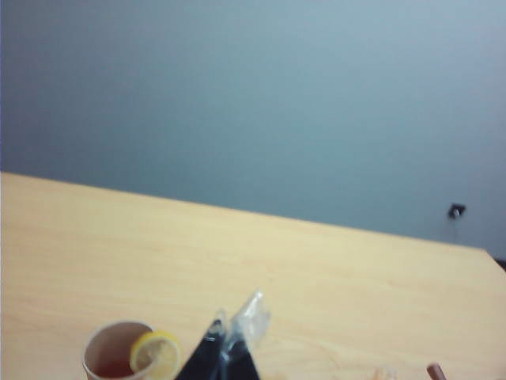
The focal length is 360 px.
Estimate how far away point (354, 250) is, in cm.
80.7
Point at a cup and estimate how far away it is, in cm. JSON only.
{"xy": [106, 355], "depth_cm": 39.6}
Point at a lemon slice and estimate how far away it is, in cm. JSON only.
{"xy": [156, 347], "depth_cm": 37.3}
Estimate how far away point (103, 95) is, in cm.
127.1
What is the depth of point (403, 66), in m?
1.262
